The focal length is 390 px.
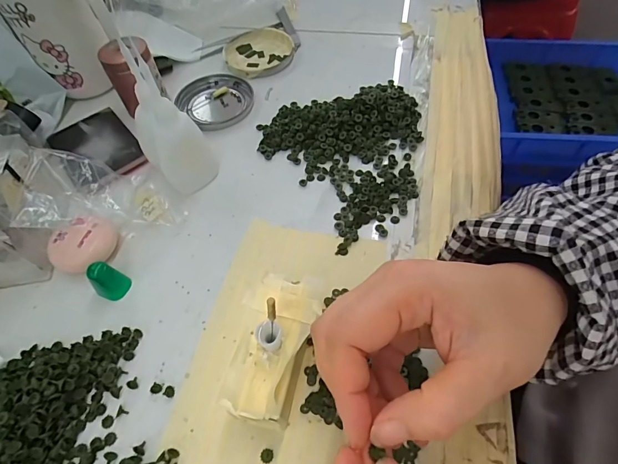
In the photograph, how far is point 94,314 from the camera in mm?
279

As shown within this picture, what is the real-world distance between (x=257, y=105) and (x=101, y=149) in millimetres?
155

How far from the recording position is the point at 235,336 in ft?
0.859

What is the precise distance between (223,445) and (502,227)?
0.199 metres

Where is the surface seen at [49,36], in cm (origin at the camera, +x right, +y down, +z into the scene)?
(-24.5, -18.5, 36.7)

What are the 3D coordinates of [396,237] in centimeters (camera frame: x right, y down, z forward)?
(6.8, 0.4, 29.9)

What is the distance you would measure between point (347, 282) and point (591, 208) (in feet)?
0.514

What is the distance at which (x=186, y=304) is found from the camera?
0.279m

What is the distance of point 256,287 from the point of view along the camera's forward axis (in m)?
0.245

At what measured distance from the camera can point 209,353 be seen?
0.257 metres

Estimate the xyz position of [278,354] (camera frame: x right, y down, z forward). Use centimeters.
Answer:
(-1.7, 7.0, 22.2)

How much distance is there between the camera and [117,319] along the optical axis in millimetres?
275

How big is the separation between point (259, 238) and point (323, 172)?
0.277 ft

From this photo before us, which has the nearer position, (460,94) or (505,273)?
(505,273)

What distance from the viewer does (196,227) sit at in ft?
1.030

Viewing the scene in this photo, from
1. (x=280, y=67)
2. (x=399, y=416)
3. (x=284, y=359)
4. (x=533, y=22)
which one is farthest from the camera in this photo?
(x=533, y=22)

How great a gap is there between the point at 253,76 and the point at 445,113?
0.684ft

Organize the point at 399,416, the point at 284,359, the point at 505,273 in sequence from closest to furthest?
the point at 399,416 < the point at 505,273 < the point at 284,359

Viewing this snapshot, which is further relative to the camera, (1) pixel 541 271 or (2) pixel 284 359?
(2) pixel 284 359

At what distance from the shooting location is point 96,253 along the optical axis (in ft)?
0.949

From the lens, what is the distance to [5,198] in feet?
0.867

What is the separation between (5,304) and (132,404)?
0.442ft

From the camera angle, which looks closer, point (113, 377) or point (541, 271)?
point (541, 271)
